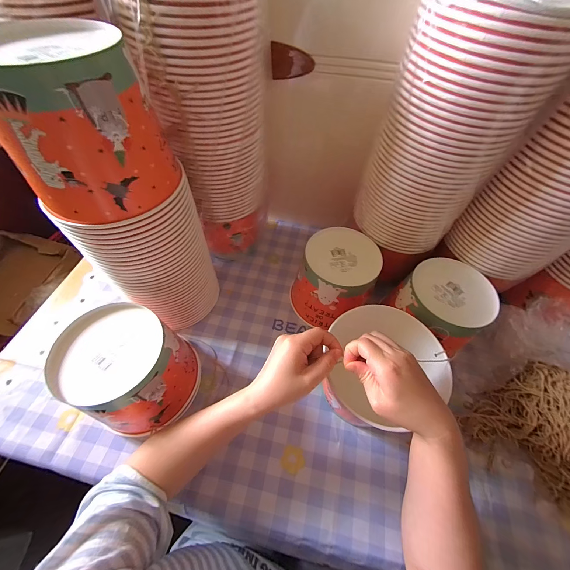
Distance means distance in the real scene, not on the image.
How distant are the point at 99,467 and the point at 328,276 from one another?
438 millimetres

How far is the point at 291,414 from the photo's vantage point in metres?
0.422

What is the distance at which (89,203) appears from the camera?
0.264 metres

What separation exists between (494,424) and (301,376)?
0.353 meters

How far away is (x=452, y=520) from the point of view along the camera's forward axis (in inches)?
10.21

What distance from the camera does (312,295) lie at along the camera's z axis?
0.453m

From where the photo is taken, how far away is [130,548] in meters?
0.239

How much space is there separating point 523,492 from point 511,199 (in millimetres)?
425

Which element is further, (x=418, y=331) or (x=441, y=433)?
(x=418, y=331)

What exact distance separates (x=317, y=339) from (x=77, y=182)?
0.941ft

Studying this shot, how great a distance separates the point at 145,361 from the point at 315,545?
326 millimetres

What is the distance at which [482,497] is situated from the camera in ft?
1.228

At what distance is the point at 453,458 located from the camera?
0.811 ft

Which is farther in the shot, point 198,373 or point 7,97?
point 198,373

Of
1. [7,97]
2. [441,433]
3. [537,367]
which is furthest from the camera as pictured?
[537,367]

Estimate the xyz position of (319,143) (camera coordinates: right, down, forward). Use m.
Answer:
(0.130, -0.535, 0.983)

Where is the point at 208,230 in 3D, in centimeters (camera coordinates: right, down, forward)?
(-14.6, -10.3, 49.2)

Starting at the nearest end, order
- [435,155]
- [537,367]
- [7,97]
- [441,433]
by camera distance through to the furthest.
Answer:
[7,97] < [441,433] < [435,155] < [537,367]

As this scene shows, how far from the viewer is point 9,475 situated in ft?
3.127

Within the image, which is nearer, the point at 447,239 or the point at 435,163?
the point at 435,163

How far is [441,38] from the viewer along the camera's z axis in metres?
0.255

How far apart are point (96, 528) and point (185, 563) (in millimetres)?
110

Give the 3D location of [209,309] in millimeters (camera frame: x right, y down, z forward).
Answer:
(-150, 50, 518)
